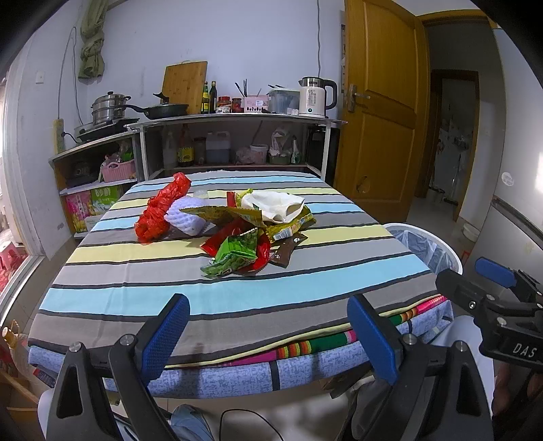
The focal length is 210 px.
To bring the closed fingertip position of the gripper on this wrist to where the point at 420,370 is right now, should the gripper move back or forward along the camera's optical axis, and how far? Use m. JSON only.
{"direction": "back", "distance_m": 0.084}

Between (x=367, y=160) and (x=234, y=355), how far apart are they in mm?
1388

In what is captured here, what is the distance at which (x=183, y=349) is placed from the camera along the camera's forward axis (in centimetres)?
15.1

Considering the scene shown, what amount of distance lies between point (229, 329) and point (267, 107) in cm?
119.8

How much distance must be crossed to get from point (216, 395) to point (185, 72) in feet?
5.244

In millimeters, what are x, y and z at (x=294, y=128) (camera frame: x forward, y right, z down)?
(1326, 182, -769)

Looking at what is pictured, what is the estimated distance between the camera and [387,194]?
1375 mm

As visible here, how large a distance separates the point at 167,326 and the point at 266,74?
1.582 meters

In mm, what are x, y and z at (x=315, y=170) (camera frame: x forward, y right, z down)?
(1222, 286, -409)

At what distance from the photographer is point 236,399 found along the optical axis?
49.4 centimetres

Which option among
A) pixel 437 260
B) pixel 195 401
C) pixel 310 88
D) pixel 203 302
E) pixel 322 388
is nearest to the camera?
pixel 203 302

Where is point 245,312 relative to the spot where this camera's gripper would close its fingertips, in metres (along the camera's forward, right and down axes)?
(0.065, -0.023, 0.040)

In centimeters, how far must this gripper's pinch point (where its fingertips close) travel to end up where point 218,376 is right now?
9.2

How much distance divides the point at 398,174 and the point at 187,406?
5.895 feet

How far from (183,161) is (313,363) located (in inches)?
53.54

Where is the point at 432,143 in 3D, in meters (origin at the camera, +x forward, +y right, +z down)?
(2.031, 2.311, -1.317)

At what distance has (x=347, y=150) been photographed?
1.145 metres

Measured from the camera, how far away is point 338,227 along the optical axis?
14.06 inches

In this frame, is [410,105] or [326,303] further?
[410,105]

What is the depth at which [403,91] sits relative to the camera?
0.952 m

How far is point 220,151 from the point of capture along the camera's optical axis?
4.032 feet

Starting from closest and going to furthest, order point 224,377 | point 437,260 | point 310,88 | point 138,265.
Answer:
1. point 224,377
2. point 138,265
3. point 437,260
4. point 310,88

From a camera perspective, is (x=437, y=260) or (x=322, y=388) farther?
(x=322, y=388)

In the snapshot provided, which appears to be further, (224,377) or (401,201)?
(401,201)

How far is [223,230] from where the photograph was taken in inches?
11.57

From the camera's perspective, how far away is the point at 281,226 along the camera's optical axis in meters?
0.298

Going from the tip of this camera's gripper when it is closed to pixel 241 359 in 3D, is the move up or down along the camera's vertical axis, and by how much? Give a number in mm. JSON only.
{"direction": "down", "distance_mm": 66}
